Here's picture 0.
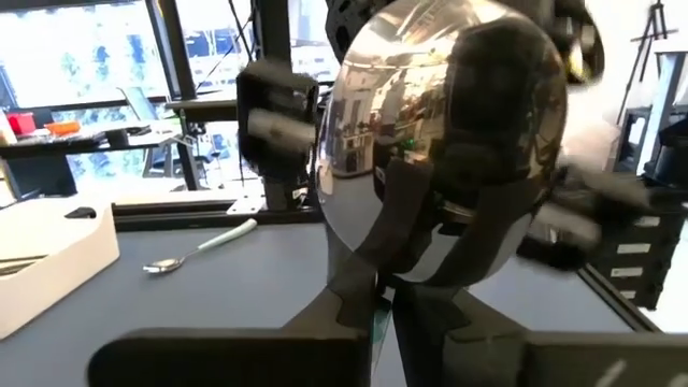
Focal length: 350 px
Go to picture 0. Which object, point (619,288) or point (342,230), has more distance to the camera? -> point (619,288)
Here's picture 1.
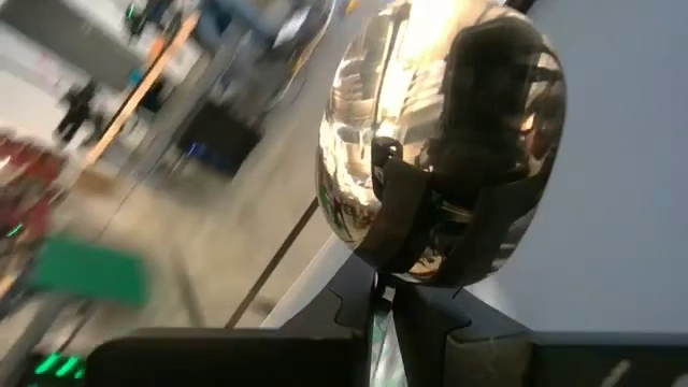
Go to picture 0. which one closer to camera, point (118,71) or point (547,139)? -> point (547,139)
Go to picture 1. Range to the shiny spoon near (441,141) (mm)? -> 64 millimetres
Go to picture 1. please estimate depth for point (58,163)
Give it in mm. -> 2873 millimetres
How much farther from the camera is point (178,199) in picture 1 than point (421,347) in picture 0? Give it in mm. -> 2907 millimetres
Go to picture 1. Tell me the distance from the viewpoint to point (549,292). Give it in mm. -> 250 millimetres
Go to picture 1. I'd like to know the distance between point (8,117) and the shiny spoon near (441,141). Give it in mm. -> 3657 millimetres
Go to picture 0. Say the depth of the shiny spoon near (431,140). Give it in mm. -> 65 millimetres
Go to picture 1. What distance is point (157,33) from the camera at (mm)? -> 2424 millimetres
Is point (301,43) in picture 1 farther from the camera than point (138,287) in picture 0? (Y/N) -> Y
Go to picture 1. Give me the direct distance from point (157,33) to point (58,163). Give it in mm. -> 1454 millimetres
